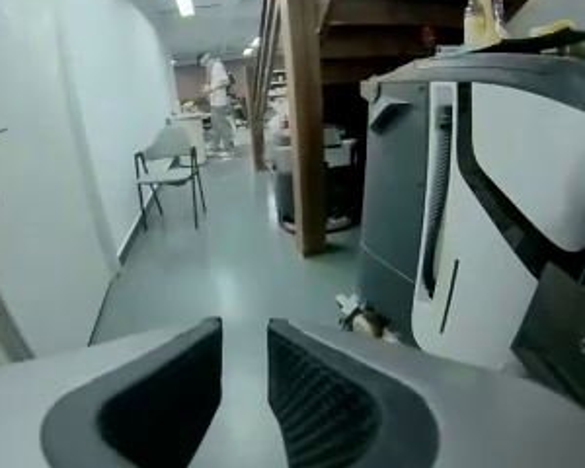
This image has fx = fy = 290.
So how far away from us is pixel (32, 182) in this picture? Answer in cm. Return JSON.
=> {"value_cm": 86.3}
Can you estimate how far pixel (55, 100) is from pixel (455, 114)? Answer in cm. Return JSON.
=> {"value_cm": 159.7}
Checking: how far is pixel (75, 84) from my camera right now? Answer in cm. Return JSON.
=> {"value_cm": 120.0}
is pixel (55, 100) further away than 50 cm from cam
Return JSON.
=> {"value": true}
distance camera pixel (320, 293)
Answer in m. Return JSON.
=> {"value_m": 1.576}
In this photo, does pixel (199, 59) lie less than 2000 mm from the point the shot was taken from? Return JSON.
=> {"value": false}
